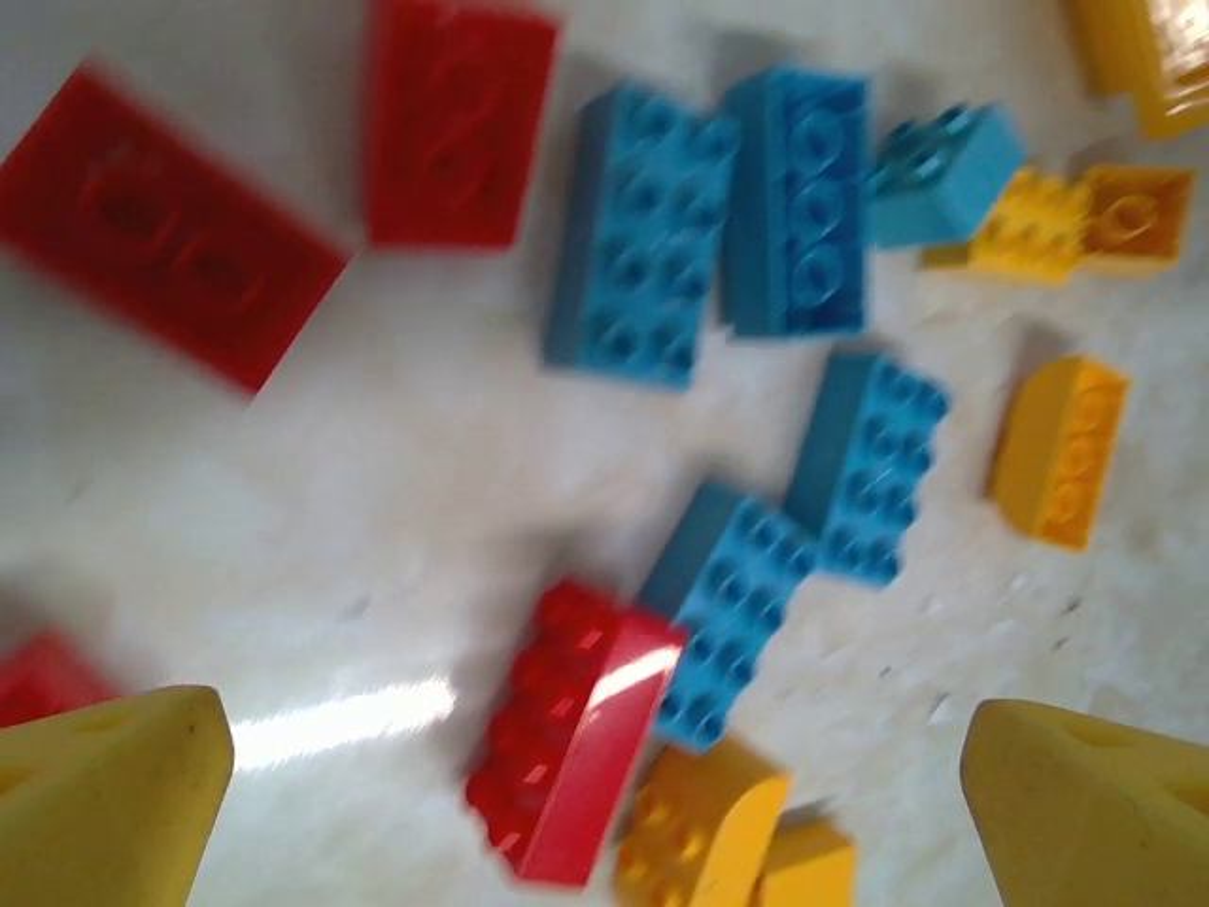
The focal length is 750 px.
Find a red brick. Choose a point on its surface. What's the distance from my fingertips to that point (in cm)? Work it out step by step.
Where the fingertips would meet: at (598, 731), depth ≈ 9.4 cm
Red brick: at (567, 730), depth ≈ 16.3 cm
Ahead = object depth − fingertip depth = 16.3 − 9.4 = 6.9 cm
Right of the fingertips ≈ -0.6 cm
Down from the fingertips ≈ 2.5 cm
Straight-line distance = √(ahead² + right² + down²) = √(6.9² + (-0.6)² + 2.5²) = 7.4 cm
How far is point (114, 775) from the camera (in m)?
0.073
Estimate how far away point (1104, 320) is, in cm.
28.3
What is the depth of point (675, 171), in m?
0.166
